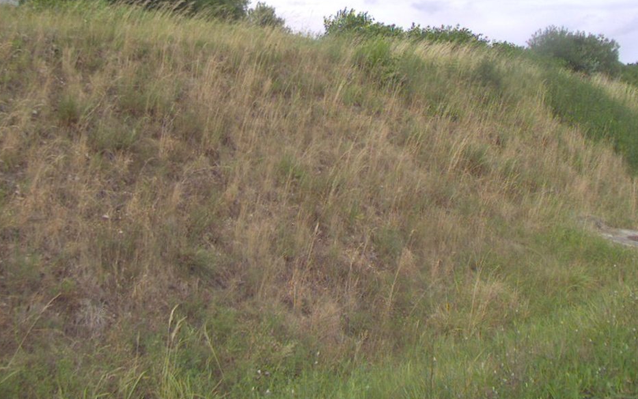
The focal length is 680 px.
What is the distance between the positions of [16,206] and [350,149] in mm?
5040

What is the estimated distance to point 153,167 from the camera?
7.54 metres

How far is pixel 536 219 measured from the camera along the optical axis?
1111 centimetres

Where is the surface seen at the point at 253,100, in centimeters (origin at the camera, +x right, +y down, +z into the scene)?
(-94, -136, 954)

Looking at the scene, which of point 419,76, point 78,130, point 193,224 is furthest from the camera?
point 419,76

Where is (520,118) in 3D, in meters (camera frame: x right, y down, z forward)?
(4.72, -1.85, 16.23)

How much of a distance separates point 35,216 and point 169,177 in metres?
1.76

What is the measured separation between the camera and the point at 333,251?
309 inches

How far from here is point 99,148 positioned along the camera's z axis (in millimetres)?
7228

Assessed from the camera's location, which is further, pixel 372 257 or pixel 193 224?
pixel 372 257

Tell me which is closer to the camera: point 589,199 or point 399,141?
point 399,141

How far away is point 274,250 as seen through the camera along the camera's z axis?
290 inches

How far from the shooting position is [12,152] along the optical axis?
6.64m

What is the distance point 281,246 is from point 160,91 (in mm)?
2778

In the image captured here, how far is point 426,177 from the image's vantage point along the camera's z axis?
36.0ft

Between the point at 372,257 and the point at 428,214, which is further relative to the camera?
the point at 428,214

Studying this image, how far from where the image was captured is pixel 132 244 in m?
6.25

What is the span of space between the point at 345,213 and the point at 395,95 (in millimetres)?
4997

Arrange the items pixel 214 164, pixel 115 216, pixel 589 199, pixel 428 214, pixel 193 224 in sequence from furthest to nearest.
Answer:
pixel 589 199 > pixel 428 214 > pixel 214 164 > pixel 193 224 > pixel 115 216

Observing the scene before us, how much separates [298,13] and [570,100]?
8950mm

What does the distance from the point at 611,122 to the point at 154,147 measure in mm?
15460

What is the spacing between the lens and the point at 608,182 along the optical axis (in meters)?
15.9

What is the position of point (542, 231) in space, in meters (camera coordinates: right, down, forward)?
(3.36, 0.45, 10.53)
